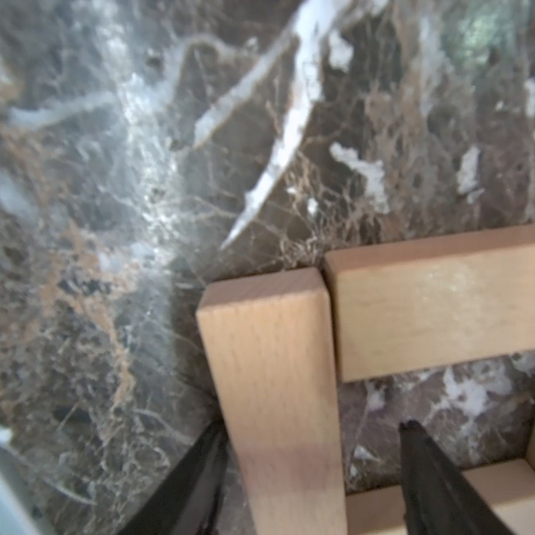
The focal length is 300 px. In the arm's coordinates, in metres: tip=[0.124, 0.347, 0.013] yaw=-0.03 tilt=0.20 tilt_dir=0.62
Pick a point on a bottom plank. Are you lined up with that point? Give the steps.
Bottom plank: at (276, 361)
Going straight down, the gripper lands at: (313, 439)
Offset right in the image ~ -0.011 m
Offset up in the image ~ 0.036 m
Image right, in the arm's axes = (cos(yaw), sin(yaw)) = (cos(-0.03), sin(-0.03)) = (1.000, -0.030)
Image up, in the arm's axes = (-sin(yaw), cos(yaw)) = (0.030, 1.000)
Move = offset right * image right + offset up * image up = -0.011 * (1.000, -0.030) + 0.036 * (0.030, 1.000) = (-0.010, 0.036) m
Goal = tip + move = (0.124, 0.347) + (-0.010, 0.036) = (0.114, 0.383) m
Length of the move = sqrt((-0.010)**2 + 0.036**2) = 0.037 m
Lined up (within 0.02 m)? 0.037 >= 0.02, so no
